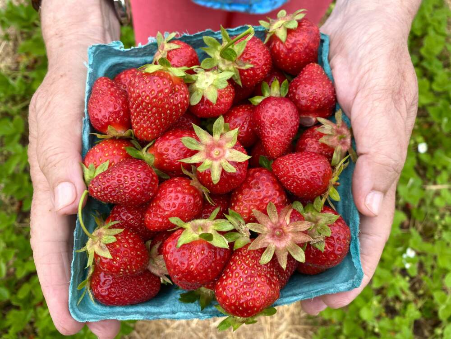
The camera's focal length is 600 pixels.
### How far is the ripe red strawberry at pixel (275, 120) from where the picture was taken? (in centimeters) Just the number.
31.8

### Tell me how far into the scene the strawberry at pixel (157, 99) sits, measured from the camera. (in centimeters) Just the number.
30.4

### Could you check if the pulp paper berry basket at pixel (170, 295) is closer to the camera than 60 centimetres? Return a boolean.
true

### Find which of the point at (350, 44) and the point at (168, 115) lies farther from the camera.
point at (350, 44)

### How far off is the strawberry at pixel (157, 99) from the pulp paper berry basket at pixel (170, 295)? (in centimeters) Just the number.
10.9

